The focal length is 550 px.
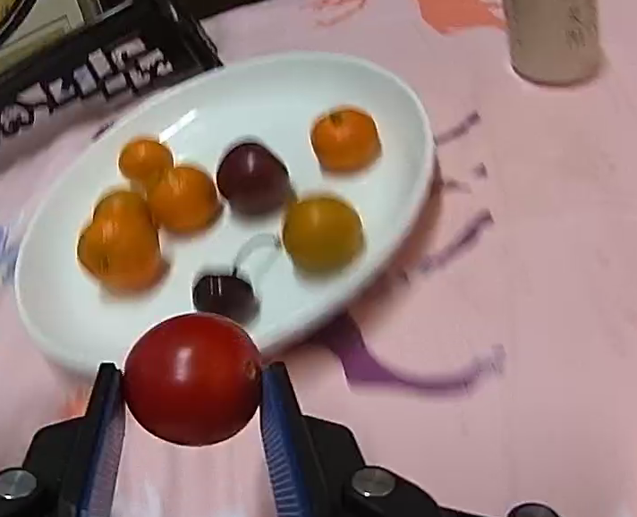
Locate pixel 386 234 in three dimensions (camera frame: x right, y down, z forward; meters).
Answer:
(0.030, -0.010, 0.240)

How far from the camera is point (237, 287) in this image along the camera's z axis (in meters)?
0.251

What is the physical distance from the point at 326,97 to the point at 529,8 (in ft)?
0.485

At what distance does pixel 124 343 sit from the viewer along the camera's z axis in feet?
0.895

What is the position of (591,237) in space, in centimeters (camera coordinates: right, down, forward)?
(13.2, -0.9, 24.1)

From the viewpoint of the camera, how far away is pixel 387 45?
413 millimetres

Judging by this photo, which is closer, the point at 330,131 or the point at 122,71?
the point at 330,131

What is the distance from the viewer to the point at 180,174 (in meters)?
0.302

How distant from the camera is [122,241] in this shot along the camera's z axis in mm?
275

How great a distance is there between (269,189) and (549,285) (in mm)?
152

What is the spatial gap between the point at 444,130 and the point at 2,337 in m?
0.305

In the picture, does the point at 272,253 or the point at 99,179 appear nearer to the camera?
the point at 272,253

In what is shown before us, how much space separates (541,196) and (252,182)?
153mm

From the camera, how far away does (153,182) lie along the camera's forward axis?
303mm

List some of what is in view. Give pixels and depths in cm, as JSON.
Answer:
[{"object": "red round fruit", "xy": [193, 391], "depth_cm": 11.4}]

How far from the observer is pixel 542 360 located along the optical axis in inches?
8.33

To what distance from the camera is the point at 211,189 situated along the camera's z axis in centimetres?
31.0

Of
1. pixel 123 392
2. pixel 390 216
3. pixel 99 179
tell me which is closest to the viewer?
pixel 123 392
